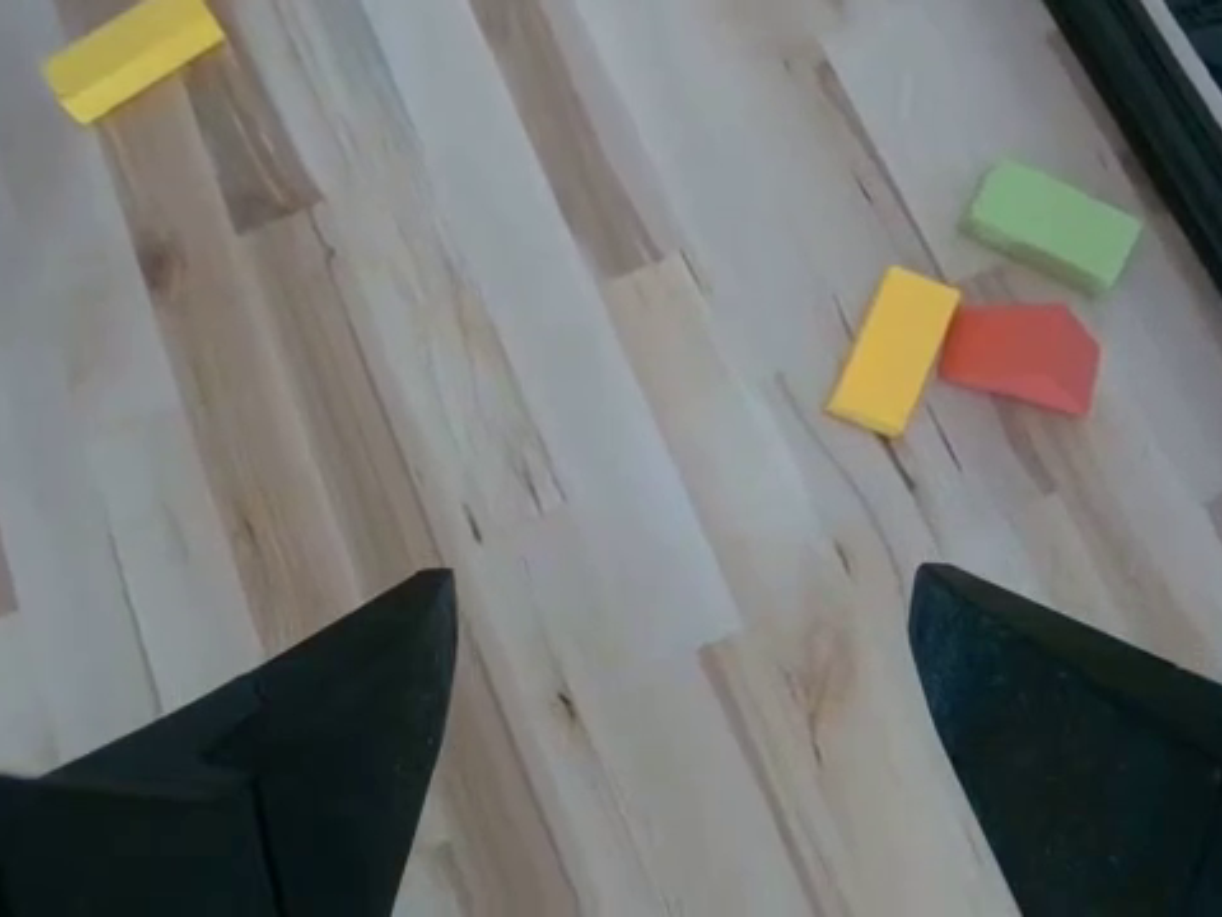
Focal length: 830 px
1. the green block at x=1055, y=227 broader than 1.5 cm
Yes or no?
yes
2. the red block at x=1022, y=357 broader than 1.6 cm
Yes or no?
yes
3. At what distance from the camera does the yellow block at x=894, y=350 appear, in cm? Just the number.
31.4
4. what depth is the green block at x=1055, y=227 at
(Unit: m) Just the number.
0.319
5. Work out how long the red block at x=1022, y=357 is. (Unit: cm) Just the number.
5.9
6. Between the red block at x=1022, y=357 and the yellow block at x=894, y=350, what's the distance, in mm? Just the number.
46
